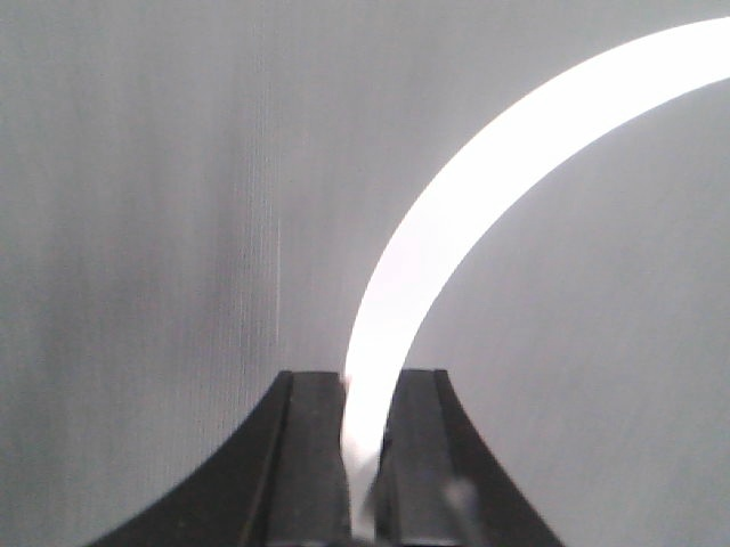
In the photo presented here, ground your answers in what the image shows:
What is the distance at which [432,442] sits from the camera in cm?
8.8

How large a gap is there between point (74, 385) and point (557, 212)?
268mm

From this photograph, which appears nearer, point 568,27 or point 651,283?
point 651,283

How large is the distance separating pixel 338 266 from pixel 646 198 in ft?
0.597

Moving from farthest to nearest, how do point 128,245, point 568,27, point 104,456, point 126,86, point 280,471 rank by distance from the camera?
1. point 568,27
2. point 126,86
3. point 128,245
4. point 104,456
5. point 280,471

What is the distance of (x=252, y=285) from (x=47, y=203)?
115 mm

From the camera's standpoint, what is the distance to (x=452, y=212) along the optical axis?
0.327 feet

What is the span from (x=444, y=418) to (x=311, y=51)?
27.4cm

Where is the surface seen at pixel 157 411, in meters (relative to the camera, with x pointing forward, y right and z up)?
(0.278, -0.094, -0.080)

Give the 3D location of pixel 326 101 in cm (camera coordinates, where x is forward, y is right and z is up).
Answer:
(31.8, -1.3, 8.3)

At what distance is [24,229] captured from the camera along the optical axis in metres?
0.291

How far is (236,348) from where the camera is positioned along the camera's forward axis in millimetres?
287

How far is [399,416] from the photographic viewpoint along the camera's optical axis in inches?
3.68

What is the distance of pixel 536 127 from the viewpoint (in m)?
0.097

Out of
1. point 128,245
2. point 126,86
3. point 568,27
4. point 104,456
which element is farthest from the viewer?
point 568,27

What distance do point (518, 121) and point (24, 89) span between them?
303 millimetres

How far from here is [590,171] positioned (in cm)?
32.4

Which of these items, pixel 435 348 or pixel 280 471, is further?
pixel 435 348

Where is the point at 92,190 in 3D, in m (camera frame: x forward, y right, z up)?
(0.298, -0.135, 0.030)

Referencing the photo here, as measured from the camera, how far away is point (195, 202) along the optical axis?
0.982 ft

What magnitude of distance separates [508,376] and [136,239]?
0.206m

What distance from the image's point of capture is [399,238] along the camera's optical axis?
0.101 meters

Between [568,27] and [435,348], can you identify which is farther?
[568,27]
